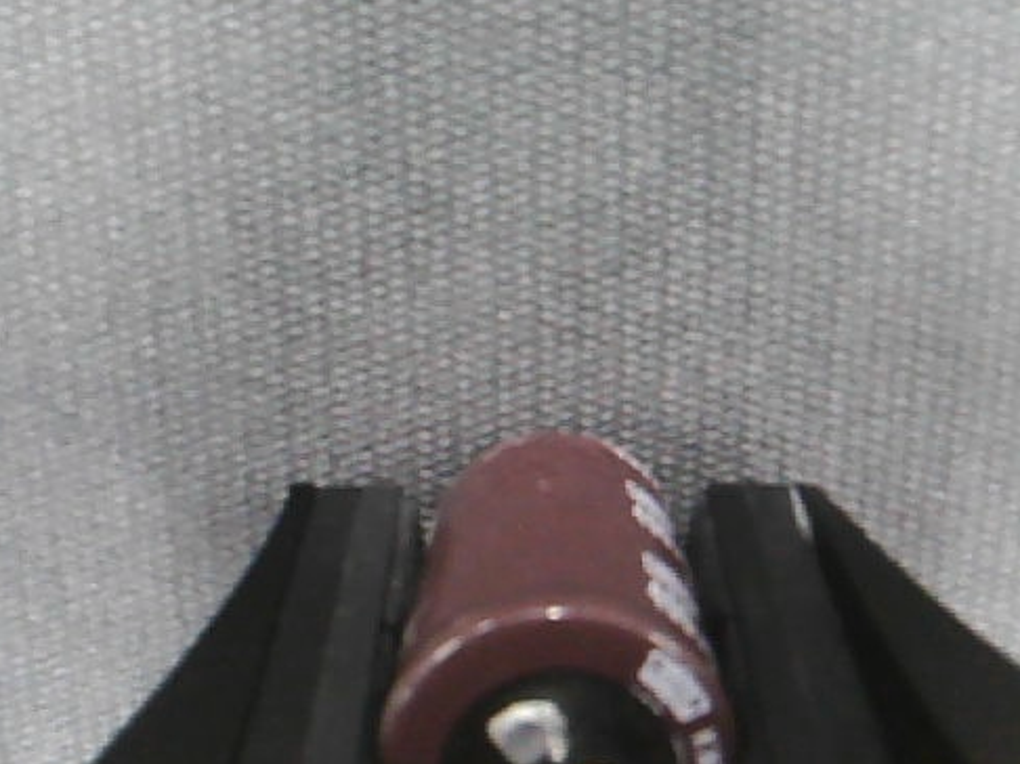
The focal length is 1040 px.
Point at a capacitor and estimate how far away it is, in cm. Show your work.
Location: (559, 693)
Edges: (408, 625), (697, 625)
Size in pixels = 697 - 408 = 289 px
True size: about 2.5 cm
Distance from the camera = focal length * true size / size in pixels = 1040 * 2.5 / 289 = 9.0 cm
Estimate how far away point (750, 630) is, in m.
0.093
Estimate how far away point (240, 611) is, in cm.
9.2
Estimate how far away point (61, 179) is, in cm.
12.0
